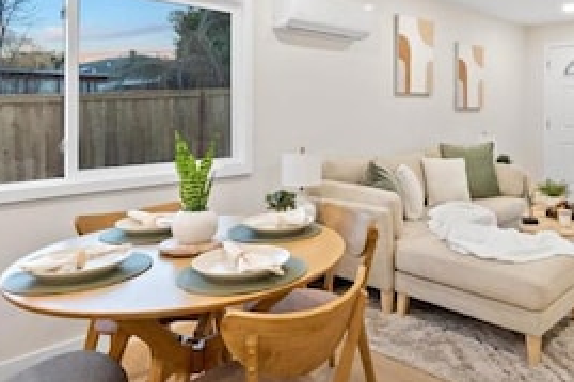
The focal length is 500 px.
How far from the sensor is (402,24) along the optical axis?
13.8 feet

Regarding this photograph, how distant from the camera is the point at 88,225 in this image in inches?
97.1

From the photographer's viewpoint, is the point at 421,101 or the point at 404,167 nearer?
the point at 404,167

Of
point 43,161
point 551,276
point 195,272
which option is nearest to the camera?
point 195,272

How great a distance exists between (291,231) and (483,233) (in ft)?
4.32

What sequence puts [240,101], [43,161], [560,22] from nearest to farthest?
[43,161] → [240,101] → [560,22]

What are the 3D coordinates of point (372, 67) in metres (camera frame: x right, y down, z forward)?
(0.76, -1.07, 4.11)

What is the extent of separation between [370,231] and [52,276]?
108 centimetres

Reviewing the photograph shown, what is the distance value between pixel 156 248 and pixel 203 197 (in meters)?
0.26

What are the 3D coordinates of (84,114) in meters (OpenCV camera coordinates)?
(-1.03, -0.45, 2.95)

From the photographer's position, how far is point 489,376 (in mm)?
2334

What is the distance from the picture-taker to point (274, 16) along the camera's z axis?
3.40 m

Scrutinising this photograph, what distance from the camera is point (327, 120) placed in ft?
12.7

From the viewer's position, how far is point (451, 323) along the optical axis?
2.87 m

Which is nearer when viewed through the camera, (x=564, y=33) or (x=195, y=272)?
(x=195, y=272)

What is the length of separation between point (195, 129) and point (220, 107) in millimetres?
219

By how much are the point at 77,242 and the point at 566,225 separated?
115 inches

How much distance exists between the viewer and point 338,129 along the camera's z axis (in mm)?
3938

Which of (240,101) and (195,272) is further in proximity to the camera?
(240,101)

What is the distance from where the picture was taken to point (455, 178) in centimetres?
400

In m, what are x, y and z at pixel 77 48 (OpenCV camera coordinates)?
(-1.06, -0.79, 2.86)

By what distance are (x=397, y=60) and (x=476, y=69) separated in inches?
53.7

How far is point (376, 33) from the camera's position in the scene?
4.10 metres
